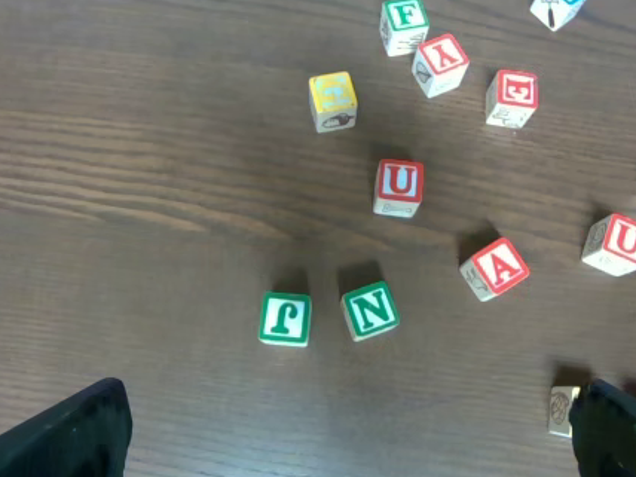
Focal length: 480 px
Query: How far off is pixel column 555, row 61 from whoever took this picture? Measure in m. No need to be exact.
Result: Roughly 0.39 m.
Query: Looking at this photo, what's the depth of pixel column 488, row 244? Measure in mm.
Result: Roughly 345 mm.
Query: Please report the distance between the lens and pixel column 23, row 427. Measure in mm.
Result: Roughly 76 mm.
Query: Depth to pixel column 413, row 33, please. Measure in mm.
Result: Roughly 368 mm.
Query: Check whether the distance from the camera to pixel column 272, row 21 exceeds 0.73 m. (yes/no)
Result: No.
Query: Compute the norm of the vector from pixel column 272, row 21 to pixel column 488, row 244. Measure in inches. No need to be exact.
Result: Roughly 10 in.
